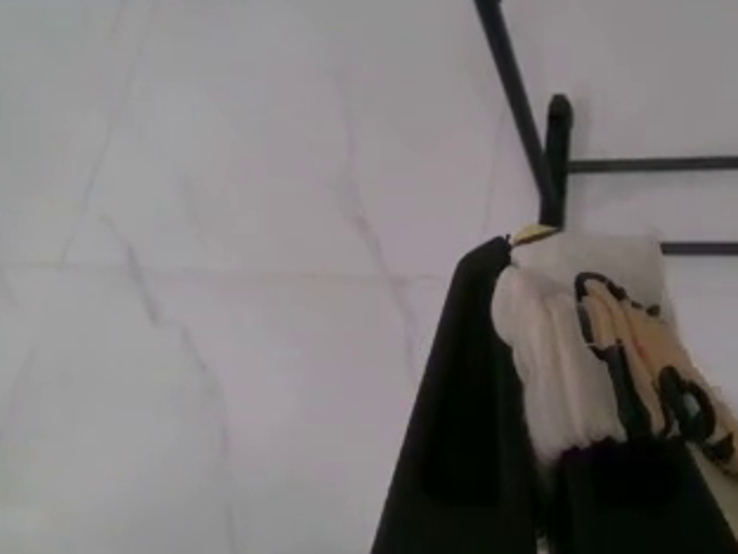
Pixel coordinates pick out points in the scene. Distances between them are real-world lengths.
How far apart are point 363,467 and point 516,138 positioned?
581 millimetres

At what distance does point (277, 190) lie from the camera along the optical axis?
1.385m

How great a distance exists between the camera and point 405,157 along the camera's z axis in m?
1.323

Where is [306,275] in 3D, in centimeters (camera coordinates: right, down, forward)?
(-9.9, -0.1, 129.2)

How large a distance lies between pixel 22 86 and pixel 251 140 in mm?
601

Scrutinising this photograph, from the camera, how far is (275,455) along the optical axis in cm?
118.0

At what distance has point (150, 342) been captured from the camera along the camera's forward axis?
134.4cm

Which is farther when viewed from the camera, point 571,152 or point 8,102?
point 8,102

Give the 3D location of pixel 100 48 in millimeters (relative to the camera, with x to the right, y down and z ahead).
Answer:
(-557, -479, 1687)

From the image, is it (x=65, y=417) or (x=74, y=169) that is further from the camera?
(x=74, y=169)

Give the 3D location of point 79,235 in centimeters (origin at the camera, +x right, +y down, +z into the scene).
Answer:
(-53.2, -7.6, 149.5)

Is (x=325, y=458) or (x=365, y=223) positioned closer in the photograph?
(x=325, y=458)

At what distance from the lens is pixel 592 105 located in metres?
1.240

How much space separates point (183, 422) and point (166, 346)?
0.140m

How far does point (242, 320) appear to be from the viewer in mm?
1300

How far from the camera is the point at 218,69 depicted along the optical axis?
1.555 metres

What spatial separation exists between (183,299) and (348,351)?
0.329 m

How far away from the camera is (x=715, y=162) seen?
1119 mm

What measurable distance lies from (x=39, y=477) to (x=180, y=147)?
2.059 ft

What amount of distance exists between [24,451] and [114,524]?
0.231 meters

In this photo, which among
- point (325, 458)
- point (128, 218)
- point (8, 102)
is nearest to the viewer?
point (325, 458)

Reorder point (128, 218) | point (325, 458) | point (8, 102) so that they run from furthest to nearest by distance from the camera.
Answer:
point (8, 102), point (128, 218), point (325, 458)

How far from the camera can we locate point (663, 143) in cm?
117.1
